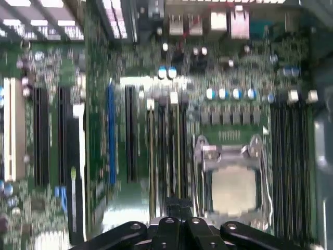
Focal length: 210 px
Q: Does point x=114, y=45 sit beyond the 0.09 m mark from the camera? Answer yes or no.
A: Yes.
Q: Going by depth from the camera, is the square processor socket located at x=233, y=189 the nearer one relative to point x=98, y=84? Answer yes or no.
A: No.
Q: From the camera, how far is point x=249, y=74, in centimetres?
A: 20.7 cm.
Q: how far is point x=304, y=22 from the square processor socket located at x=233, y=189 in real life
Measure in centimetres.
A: 17.7 cm.
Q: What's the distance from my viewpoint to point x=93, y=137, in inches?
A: 5.3 in.
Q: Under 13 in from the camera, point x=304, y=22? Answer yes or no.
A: Yes.
